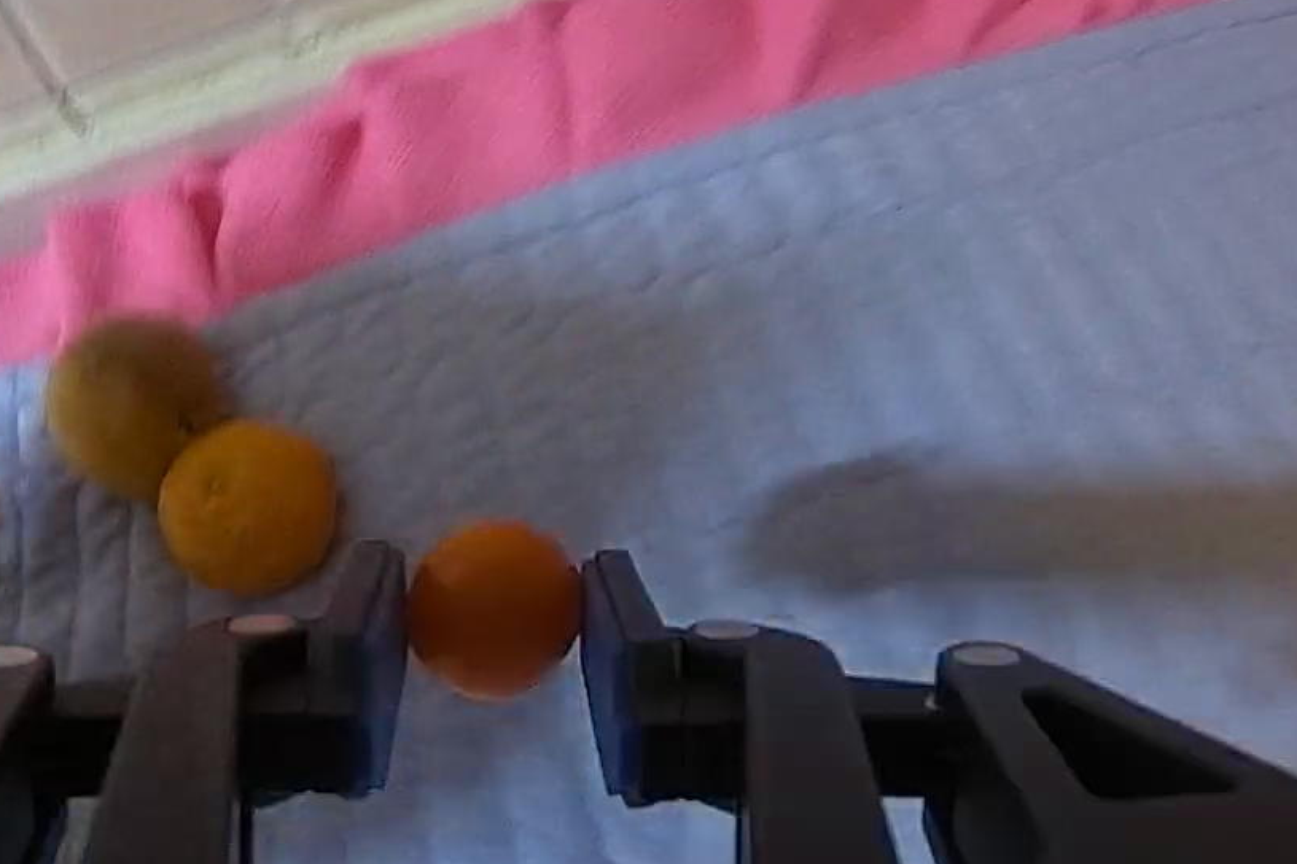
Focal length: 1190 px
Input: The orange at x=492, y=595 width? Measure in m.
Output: Best guess: 0.021 m.
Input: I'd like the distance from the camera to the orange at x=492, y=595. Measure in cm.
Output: About 13.2 cm.
